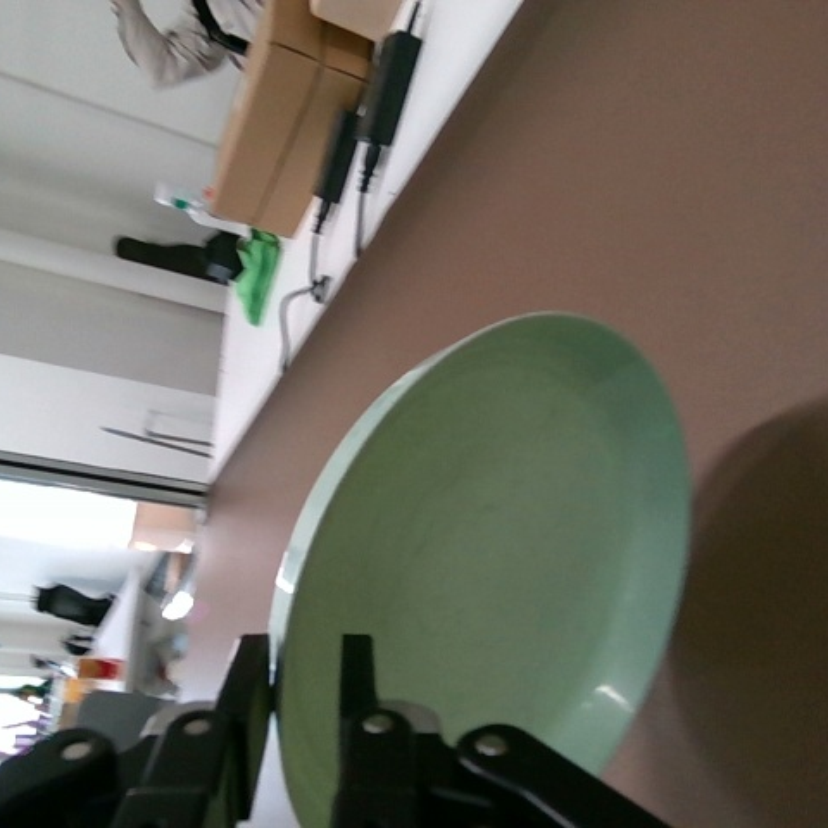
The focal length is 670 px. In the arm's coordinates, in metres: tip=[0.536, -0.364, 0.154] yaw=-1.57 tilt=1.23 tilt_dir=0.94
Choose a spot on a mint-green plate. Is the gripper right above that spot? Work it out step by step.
Mint-green plate: pixel (495, 521)
Going straight down, the gripper lands at: (759, 692)
Gap right in the picture ≈ 0.007 m (as if seen from straight overhead; perspective puts the point's pixel left of the landing spot)
Gap up in the picture ≈ 0.044 m
Picture right, in the arm's axes = (cos(yaw), sin(yaw)) = (cos(-1.57), sin(-1.57)) = (0.001, -1.000)
Picture up, in the arm's axes = (-sin(yaw), cos(yaw)) = (1.000, 0.001)
Move = gap right * picture right + gap up * picture up = 0.007 * (0.001, -1.000) + 0.044 * (1.000, 0.001) = (0.044, -0.007) m
New position = tip + move = (0.536, -0.364) + (0.044, -0.007) = (0.580, -0.371) m
Distance to move = sqrt(0.044^2 + (-0.007)^2) = 0.045 m
Lined up (within 0.02 m)? 0.045 >= 0.02, so no
